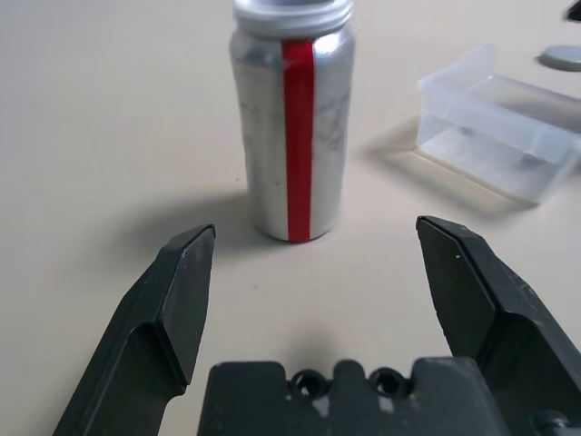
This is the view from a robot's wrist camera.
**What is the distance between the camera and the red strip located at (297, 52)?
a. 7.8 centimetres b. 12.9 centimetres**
b. 12.9 centimetres

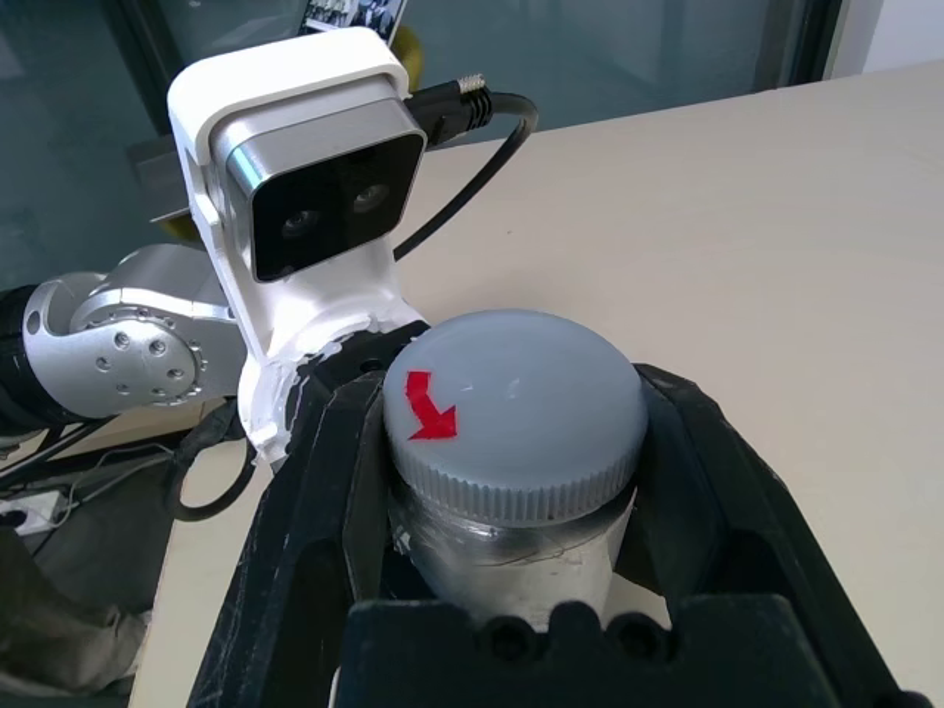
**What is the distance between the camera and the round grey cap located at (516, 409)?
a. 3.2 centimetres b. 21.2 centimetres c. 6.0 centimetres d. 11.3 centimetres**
d. 11.3 centimetres

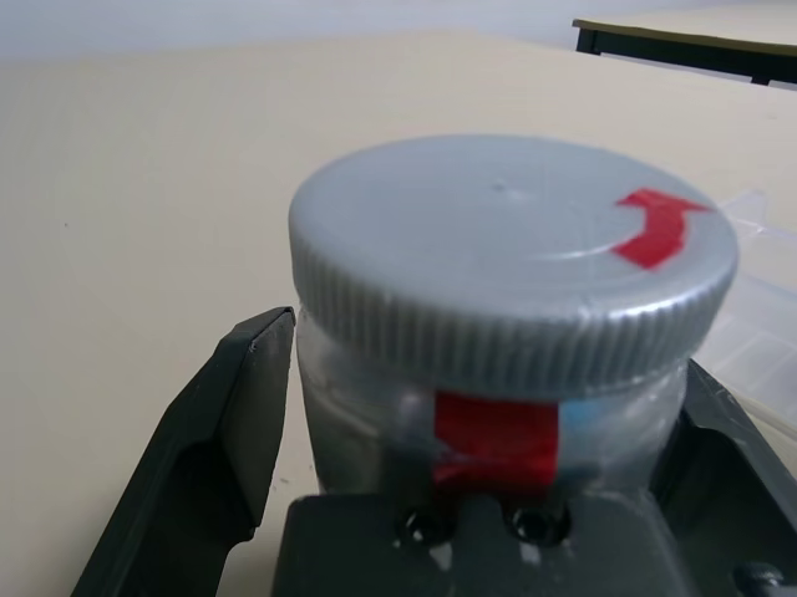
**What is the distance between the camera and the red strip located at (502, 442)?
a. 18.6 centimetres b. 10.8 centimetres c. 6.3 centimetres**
c. 6.3 centimetres

